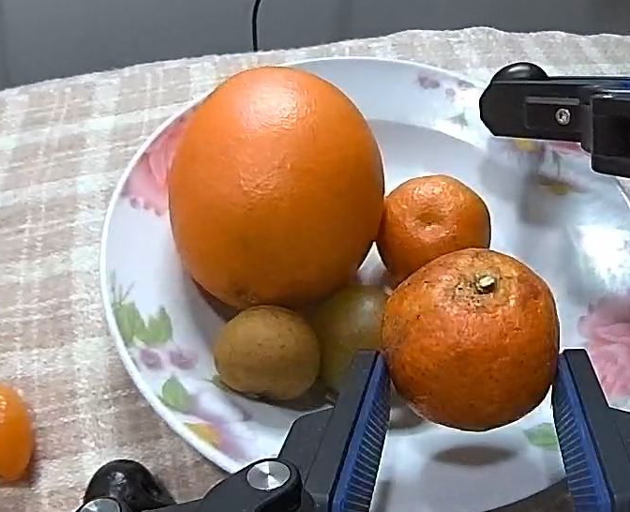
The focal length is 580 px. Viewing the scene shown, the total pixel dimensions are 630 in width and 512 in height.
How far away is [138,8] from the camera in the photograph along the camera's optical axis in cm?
40.8

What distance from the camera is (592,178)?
0.640 feet

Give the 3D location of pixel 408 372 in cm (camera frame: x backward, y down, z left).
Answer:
(-11.3, 2.3, -1.8)

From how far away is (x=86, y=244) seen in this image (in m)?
0.21

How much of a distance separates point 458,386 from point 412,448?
4.6 centimetres

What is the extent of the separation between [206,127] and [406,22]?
375 millimetres

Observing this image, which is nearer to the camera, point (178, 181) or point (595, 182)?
point (178, 181)

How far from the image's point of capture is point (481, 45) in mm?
307

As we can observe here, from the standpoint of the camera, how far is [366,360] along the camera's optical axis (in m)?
0.12

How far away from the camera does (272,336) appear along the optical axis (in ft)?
0.47

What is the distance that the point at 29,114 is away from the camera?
0.25m

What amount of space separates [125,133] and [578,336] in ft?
0.67

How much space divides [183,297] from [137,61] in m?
0.34

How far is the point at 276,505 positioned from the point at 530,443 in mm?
85

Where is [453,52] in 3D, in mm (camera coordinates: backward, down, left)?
(-302, -114, -74)

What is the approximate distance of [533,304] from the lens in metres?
0.11

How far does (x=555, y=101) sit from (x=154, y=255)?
0.13 meters

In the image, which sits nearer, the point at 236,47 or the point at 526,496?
the point at 526,496

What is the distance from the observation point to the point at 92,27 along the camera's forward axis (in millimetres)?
408

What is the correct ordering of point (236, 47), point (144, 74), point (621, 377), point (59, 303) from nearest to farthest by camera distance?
point (621, 377) → point (59, 303) → point (144, 74) → point (236, 47)

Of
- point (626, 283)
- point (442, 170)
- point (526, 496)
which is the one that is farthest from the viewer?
point (442, 170)

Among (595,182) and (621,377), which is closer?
(621,377)

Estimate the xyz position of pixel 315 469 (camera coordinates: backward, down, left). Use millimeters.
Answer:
(-87, 33, 1)
